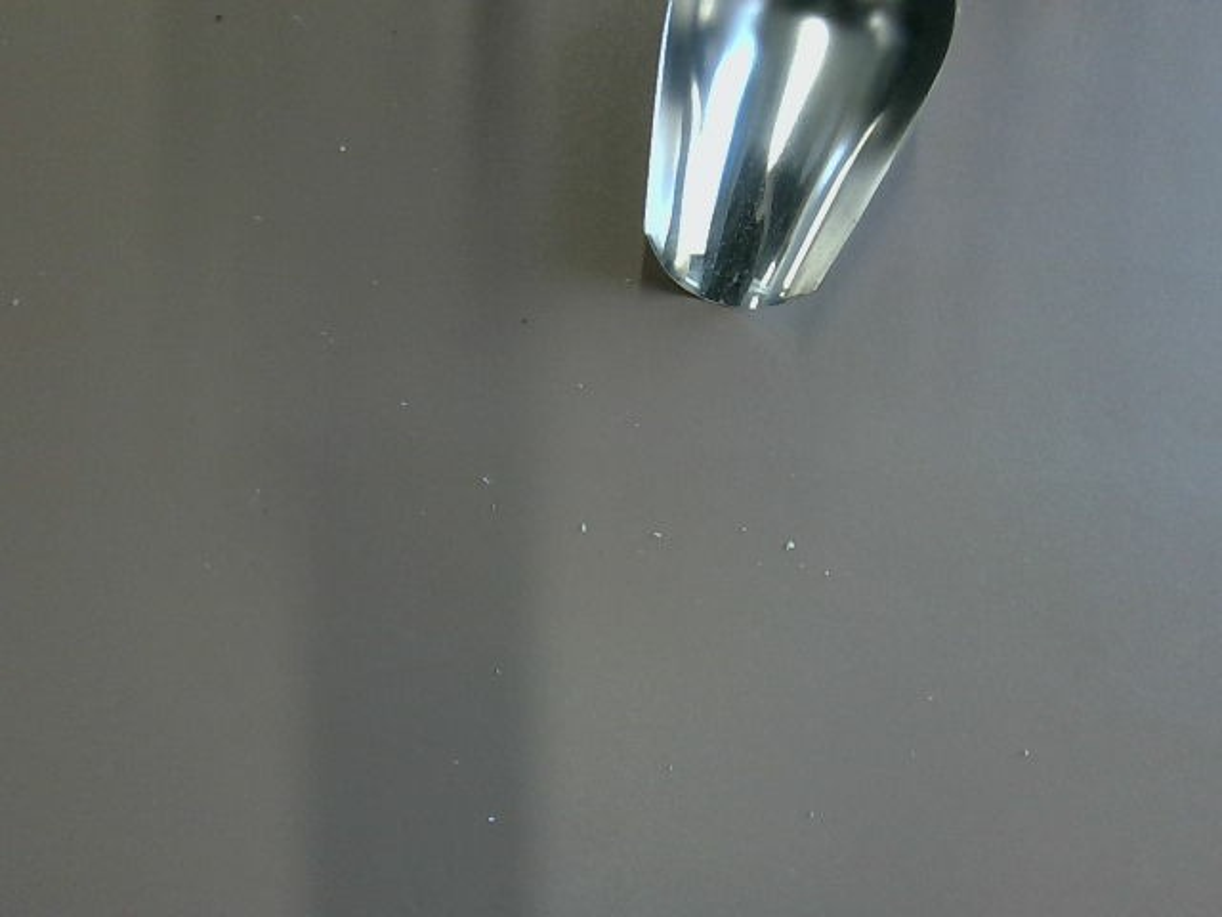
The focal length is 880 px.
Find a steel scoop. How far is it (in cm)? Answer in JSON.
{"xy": [787, 104], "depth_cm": 32.0}
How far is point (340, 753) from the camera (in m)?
0.351
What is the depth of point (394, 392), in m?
0.345
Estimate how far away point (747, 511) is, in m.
0.345
